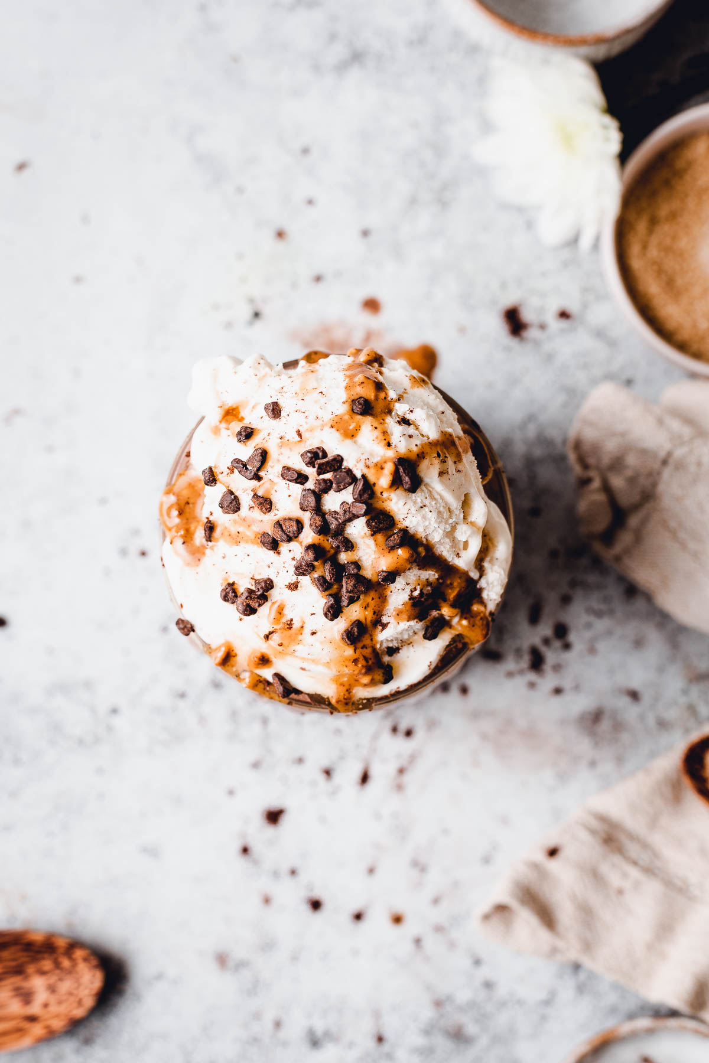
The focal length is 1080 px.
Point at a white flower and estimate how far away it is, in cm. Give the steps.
Position in the image: (552, 144)
Edges: (526, 59), (584, 249)
Size in pixels = √((584 − 526)² + (249 − 59)²) = 199 px
True size ≈ 5.4 cm
Distance from the camera = focal length × true size / size in pixels = 1080 × 5.4 / 199 = 29.3 cm
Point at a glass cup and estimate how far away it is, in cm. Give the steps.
Position in the image: (457, 643)
Edges: (285, 704), (498, 458)
Size in pixels = √((498 − 285)² + (704 − 458)²) = 325 px
True size ≈ 7.6 cm
Distance from the camera = focal length × true size / size in pixels = 1080 × 7.6 / 325 = 25.3 cm
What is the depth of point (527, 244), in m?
0.318
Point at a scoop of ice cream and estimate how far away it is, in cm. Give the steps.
Position in the image: (329, 525)
Edges: (234, 359), (412, 685)
Size in pixels = √((412 − 234)² + (685 − 359)²) = 371 px
True size ≈ 7.9 cm
Distance from the camera = focal length × true size / size in pixels = 1080 × 7.9 / 371 = 23.0 cm
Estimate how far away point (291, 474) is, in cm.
22.7
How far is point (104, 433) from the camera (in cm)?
31.7
